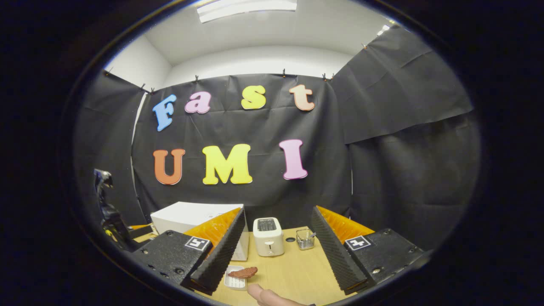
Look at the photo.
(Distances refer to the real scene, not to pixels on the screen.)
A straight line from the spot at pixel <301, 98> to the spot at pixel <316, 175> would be 709 millimeters long.
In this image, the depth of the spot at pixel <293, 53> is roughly 1233 millimeters.
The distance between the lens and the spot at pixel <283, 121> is 977 millimeters.
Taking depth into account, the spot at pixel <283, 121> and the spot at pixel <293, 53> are 1213 millimeters apart.
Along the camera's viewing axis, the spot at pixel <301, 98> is 1023 millimeters out.
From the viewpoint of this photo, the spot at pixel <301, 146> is 954 millimeters away.
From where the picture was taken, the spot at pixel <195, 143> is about 877 millimeters away.
